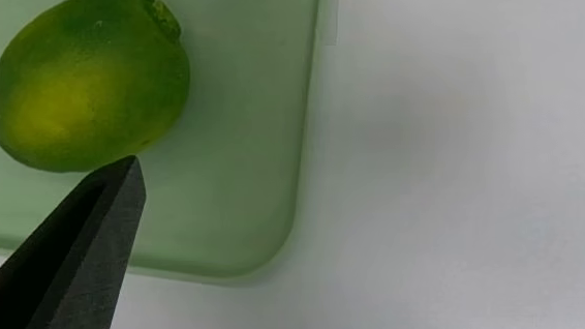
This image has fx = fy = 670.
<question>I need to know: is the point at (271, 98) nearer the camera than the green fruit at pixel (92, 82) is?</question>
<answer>No</answer>
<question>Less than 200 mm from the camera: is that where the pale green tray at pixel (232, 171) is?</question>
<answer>No</answer>
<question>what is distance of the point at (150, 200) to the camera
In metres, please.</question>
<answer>About 0.314 m from the camera.</answer>
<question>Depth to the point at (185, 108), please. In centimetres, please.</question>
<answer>The depth is 31.5 cm.</answer>
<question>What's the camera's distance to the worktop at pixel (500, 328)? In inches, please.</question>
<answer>It's 11.0 in away.</answer>
